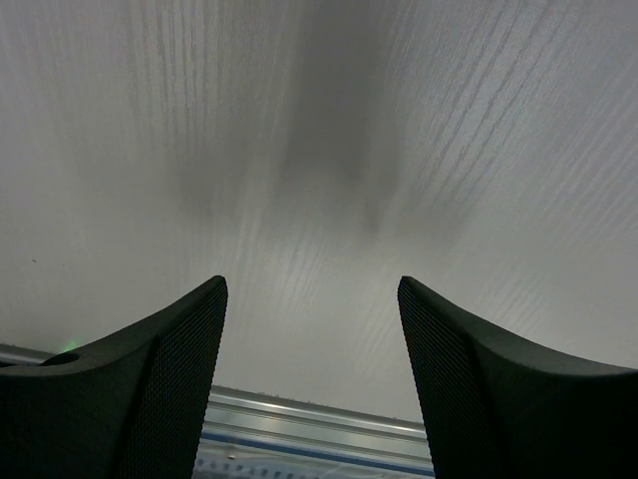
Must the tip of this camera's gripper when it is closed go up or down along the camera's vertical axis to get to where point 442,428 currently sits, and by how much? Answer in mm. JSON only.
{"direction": "down", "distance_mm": 32}

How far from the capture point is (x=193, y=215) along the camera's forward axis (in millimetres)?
166

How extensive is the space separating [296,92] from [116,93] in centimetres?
6.4

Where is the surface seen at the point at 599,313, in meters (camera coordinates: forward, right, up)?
(0.188, 0.136, -0.035)

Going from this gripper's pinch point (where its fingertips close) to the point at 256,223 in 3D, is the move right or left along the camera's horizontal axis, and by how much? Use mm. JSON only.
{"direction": "left", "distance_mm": 24}

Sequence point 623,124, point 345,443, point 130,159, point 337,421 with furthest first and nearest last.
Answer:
1. point 345,443
2. point 337,421
3. point 130,159
4. point 623,124

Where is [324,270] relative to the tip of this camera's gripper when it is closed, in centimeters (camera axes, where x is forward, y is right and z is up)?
(3.3, 0.5, 0.5)

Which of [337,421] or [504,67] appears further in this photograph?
[337,421]

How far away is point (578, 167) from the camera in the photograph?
0.463 feet

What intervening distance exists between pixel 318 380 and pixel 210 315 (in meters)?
0.132

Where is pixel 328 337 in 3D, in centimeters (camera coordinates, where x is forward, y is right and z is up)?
(21.3, 0.5, -5.2)

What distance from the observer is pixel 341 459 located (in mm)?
305

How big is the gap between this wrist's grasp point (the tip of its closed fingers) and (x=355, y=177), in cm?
4.6

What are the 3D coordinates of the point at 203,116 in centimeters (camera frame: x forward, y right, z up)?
(13.9, -4.1, 4.5)

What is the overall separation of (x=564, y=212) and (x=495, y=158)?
0.130 feet

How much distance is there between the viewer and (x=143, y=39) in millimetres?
124

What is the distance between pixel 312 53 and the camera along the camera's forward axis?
0.123m

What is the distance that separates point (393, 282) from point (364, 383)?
8.8cm

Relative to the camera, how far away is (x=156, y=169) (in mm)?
154

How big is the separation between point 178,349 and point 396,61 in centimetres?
10.6

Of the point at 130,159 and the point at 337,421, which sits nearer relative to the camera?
the point at 130,159

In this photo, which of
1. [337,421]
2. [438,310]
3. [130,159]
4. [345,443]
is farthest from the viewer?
[345,443]

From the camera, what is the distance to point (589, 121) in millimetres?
131

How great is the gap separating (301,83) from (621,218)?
13.5 cm

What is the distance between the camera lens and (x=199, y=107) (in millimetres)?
137

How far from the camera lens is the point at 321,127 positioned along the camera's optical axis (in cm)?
13.8
